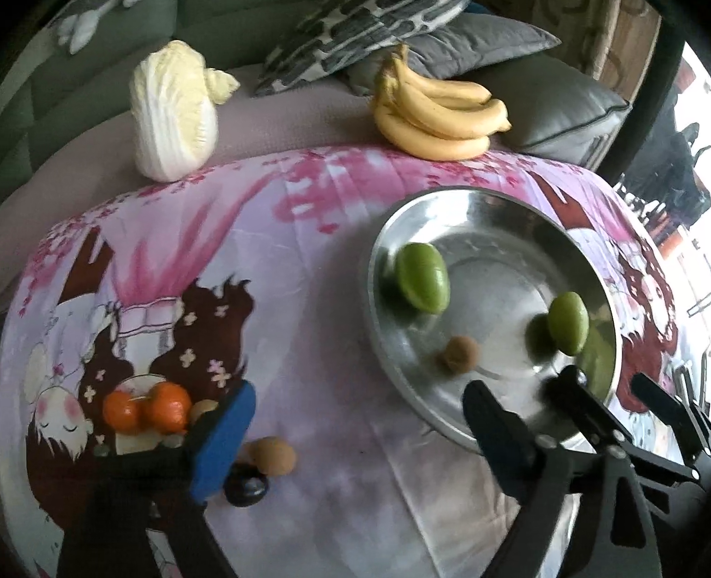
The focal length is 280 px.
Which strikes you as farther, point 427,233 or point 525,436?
point 427,233

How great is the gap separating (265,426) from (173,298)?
134mm

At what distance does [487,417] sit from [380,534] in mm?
122

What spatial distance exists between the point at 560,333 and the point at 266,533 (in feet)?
0.850

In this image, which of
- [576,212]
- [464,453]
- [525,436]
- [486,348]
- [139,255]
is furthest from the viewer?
[576,212]

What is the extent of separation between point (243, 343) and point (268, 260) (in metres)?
0.072

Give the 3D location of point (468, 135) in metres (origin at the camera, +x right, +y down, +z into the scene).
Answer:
(0.135, -0.187, 0.285)

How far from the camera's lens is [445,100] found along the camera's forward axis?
30.7 centimetres

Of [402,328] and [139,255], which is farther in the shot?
[139,255]

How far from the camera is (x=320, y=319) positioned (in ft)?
0.654

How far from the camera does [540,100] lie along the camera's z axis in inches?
12.73

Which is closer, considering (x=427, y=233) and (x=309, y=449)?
(x=309, y=449)

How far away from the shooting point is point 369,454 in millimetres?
154

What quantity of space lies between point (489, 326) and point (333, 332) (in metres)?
0.122

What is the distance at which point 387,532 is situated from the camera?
12.6 centimetres

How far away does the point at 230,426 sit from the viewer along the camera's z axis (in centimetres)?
8.0

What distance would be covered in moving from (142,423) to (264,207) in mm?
216

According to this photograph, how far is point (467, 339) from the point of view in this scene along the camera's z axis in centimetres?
17.7

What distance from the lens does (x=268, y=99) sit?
377mm

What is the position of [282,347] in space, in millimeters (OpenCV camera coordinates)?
(-51, 40, 189)

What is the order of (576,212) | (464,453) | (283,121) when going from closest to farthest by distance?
(464,453)
(576,212)
(283,121)

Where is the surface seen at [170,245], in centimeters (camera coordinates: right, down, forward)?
(-18.0, -4.5, 23.1)

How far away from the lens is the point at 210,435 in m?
0.069
